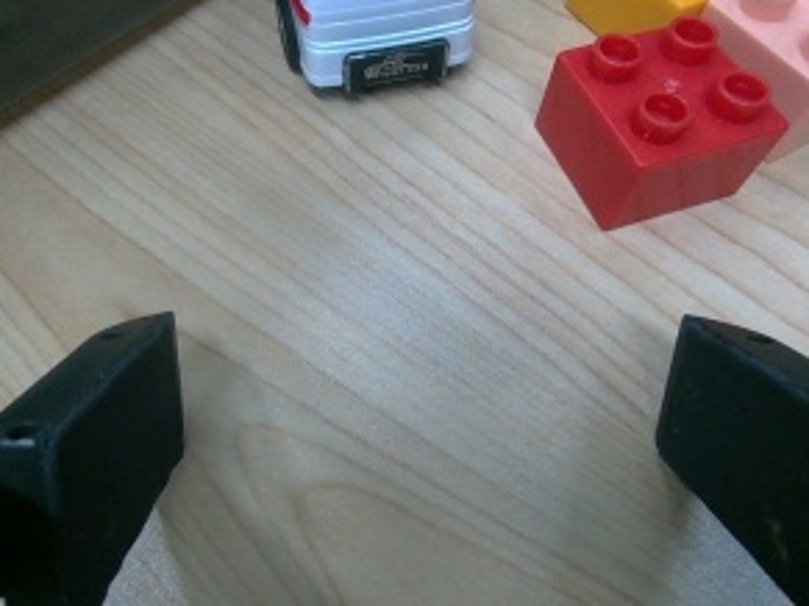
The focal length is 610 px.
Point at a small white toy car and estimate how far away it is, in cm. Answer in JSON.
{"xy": [376, 31], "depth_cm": 12.7}
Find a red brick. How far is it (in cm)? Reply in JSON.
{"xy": [665, 120], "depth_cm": 11.0}
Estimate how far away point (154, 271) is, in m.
0.117
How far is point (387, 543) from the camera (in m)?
0.094
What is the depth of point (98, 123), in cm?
13.5
